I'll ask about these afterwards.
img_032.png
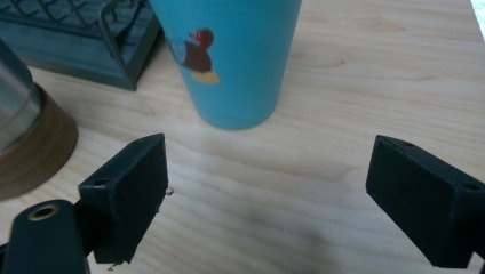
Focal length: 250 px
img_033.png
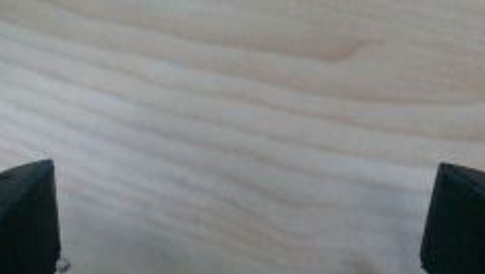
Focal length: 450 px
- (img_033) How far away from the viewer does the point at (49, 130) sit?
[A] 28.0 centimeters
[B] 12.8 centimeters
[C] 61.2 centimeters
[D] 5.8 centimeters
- [B]
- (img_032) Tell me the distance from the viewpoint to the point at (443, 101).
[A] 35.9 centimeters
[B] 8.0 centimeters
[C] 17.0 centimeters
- [C]
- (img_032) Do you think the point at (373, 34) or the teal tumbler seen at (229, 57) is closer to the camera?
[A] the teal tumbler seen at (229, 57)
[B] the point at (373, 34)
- [A]
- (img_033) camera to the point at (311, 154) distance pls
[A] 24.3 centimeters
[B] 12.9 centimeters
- [B]
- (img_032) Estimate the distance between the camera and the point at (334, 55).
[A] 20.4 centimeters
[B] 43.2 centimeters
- [A]
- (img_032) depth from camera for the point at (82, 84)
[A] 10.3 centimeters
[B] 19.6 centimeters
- [B]
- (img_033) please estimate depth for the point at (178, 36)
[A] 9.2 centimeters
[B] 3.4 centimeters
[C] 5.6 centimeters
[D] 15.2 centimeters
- [D]
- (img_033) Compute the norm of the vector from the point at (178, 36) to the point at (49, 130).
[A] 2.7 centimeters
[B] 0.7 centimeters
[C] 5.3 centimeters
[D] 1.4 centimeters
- [C]
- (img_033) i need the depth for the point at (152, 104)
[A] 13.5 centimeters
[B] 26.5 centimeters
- [A]
